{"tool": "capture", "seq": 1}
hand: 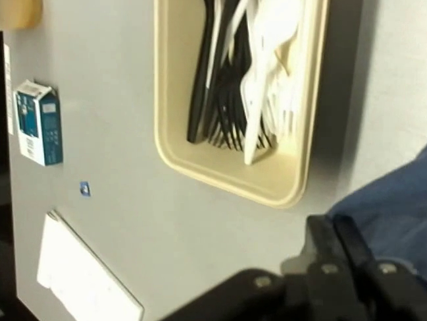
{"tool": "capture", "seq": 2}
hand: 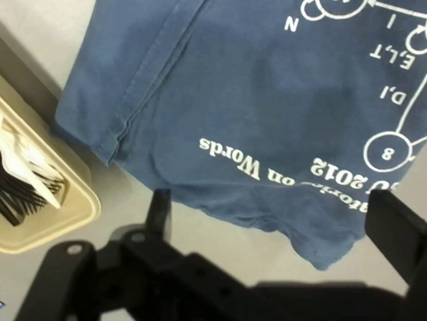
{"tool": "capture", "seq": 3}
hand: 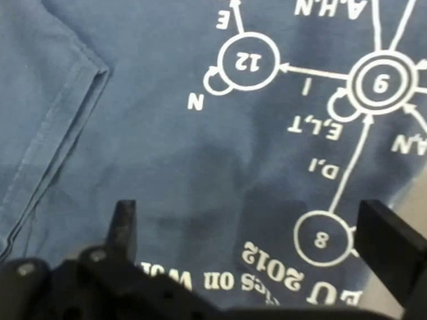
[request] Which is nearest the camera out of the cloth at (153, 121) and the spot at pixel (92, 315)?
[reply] the spot at pixel (92, 315)
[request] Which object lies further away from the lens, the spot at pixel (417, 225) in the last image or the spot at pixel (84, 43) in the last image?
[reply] the spot at pixel (417, 225) in the last image
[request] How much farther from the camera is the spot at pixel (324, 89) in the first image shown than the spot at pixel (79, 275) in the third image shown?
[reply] 25.3 cm
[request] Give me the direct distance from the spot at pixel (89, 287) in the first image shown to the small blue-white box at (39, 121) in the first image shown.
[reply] around 23.5 cm
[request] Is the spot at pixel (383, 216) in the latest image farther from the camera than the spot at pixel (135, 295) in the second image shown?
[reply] yes
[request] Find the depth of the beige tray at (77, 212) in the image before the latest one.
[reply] around 34.3 cm
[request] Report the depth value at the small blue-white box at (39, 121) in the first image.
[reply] around 60.9 cm
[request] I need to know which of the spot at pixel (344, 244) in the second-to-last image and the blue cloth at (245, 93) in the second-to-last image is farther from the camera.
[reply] the spot at pixel (344, 244) in the second-to-last image
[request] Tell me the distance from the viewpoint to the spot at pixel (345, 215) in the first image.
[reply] around 16.2 cm
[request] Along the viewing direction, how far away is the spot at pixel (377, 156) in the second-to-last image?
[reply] around 23.6 cm
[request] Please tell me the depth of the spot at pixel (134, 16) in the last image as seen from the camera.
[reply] around 20.4 cm
